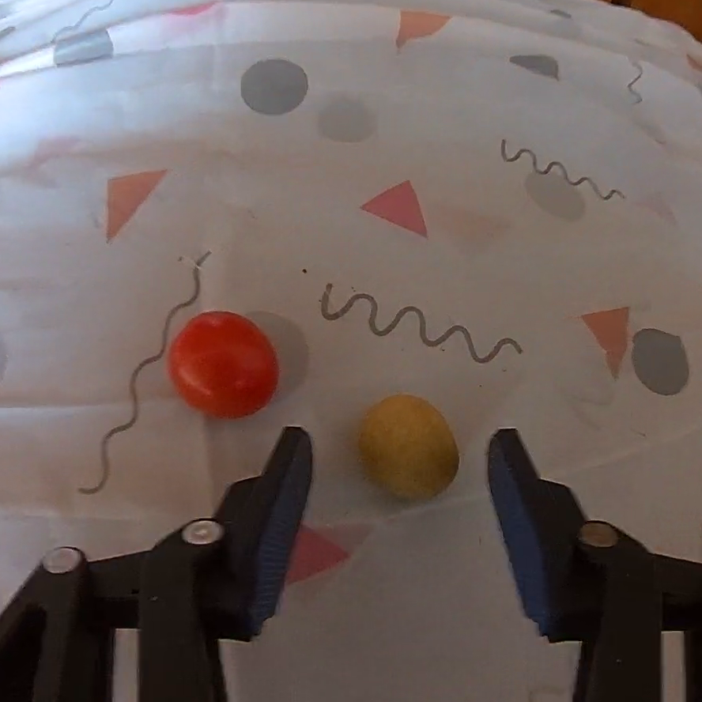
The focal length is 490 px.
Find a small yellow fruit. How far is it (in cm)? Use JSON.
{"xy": [407, 447], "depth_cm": 12.0}
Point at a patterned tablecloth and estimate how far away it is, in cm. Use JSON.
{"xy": [481, 171], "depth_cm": 20.4}
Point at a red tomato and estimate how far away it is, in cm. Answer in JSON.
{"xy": [224, 364], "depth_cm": 11.9}
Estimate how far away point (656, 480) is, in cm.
14.7
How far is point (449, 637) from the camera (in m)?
0.110
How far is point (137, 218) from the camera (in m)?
0.156
